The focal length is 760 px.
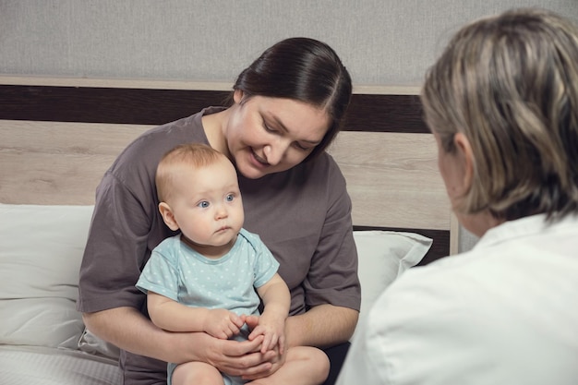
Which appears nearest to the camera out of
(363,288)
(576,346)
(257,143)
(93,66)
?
(576,346)

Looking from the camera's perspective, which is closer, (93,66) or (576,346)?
(576,346)

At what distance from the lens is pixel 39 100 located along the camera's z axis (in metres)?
2.52

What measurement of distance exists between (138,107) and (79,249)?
53cm

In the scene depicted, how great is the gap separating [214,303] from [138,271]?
0.20 metres

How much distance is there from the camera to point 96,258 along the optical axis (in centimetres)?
158

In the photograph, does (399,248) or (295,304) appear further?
(399,248)

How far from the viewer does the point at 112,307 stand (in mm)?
1584

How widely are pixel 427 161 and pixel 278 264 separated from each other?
86 centimetres

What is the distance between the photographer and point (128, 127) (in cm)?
246

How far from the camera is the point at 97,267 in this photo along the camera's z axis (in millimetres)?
1577

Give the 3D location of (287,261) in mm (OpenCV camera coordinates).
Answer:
(-3, 157, 1720)

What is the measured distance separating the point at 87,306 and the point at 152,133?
0.40 m

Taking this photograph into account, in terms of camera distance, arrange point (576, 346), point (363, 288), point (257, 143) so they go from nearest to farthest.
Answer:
point (576, 346)
point (257, 143)
point (363, 288)

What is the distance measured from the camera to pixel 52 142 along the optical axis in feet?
8.31

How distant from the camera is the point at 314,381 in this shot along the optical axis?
1553 millimetres

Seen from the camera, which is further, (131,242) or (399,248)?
(399,248)

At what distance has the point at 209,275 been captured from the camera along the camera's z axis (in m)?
1.51

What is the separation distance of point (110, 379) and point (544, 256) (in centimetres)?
130

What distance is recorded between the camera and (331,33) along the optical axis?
7.71ft

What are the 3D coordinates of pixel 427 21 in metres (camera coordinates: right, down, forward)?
(0.42, -0.52, 2.30)

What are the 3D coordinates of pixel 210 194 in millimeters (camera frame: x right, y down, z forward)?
(-151, 4, 1469)

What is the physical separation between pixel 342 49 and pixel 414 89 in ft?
0.85
